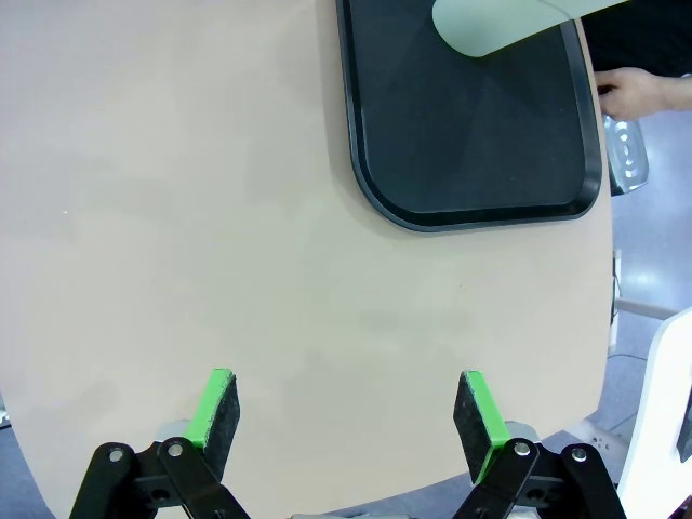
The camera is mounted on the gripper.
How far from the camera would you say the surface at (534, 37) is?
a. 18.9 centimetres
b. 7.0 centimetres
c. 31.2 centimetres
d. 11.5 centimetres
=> c. 31.2 centimetres
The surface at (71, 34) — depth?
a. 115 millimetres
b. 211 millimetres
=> b. 211 millimetres
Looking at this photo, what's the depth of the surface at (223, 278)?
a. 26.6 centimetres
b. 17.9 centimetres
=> a. 26.6 centimetres
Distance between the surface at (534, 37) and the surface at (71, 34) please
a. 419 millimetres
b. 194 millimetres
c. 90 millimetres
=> a. 419 millimetres
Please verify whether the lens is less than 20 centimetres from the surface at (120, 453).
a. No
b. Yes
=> b. Yes
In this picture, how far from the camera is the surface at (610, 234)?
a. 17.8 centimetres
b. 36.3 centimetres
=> b. 36.3 centimetres
